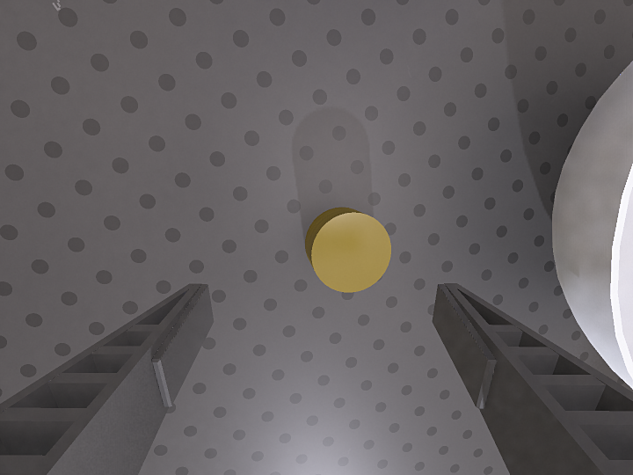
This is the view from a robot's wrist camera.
Prompt: how about the cylinder at (x=347, y=249), is it farther than 8 in from the camera
Answer in JSON.
Response: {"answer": false}

Prompt: Quick one: depth of the spot at pixel (x=203, y=9) (inches)? Roughly is fine. Answer in JSON.
Response: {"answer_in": 5}

Prompt: Please report the distance between the lens and the spot at pixel (x=498, y=222). Report lengths in inches. Roughly is fine. Answer in JSON.
Response: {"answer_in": 7}

Prompt: Estimate the camera's range to the spot at pixel (x=47, y=142). Report lengths in inches. Roughly is fine. Answer in JSON.
Response: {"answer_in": 5}

Prompt: Distance of the spot at pixel (x=461, y=235) from the lens (inches)? Roughly is fine. Answer in JSON.
Response: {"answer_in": 7}

